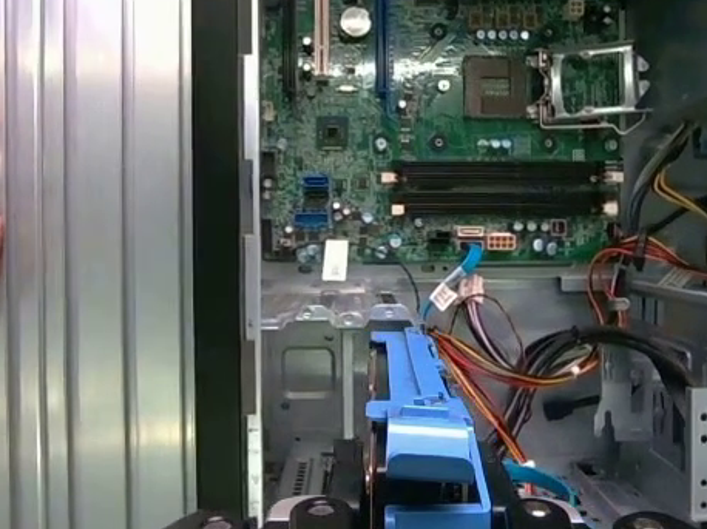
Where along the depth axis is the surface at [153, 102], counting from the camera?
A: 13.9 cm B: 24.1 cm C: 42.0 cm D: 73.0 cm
C
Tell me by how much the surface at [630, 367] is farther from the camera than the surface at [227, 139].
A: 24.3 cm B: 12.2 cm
B
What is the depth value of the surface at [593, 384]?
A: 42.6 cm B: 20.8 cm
A
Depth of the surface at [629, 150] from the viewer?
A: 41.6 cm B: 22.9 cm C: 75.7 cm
A
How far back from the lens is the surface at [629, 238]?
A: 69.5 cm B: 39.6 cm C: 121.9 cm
B
